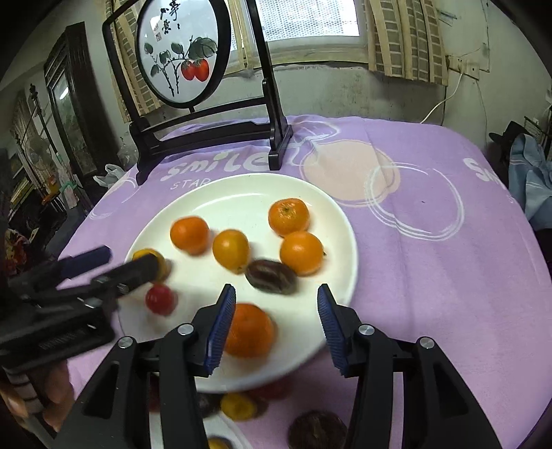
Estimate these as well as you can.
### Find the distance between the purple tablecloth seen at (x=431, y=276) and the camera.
165mm.

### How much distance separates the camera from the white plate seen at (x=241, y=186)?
278mm.

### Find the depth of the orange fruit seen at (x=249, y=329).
136mm.

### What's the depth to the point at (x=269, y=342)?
141mm.

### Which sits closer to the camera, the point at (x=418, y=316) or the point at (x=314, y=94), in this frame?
The point at (x=418, y=316).

